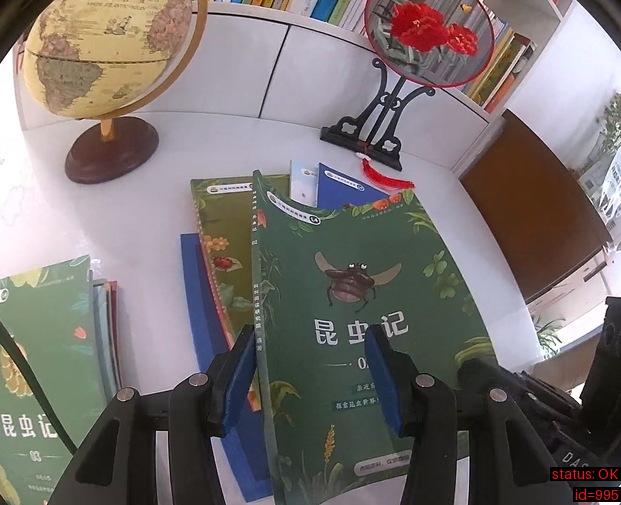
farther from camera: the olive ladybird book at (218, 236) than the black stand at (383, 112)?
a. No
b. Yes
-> a. No
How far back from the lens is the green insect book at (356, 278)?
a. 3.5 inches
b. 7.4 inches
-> b. 7.4 inches
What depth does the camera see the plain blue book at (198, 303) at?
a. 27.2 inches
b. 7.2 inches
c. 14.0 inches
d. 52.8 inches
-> b. 7.2 inches
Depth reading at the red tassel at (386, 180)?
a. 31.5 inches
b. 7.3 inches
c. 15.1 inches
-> c. 15.1 inches
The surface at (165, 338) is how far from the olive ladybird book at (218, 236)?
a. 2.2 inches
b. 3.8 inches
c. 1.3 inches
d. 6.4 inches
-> b. 3.8 inches
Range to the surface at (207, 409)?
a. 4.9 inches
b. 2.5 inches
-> b. 2.5 inches
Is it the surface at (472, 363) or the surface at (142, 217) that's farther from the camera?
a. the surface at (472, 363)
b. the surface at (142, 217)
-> b. the surface at (142, 217)
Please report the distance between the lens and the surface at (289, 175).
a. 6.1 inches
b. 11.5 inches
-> b. 11.5 inches
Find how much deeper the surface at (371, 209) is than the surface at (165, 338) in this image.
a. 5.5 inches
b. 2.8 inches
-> b. 2.8 inches
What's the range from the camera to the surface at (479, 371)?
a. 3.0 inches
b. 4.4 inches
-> b. 4.4 inches
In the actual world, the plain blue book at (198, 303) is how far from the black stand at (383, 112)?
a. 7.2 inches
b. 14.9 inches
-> b. 14.9 inches
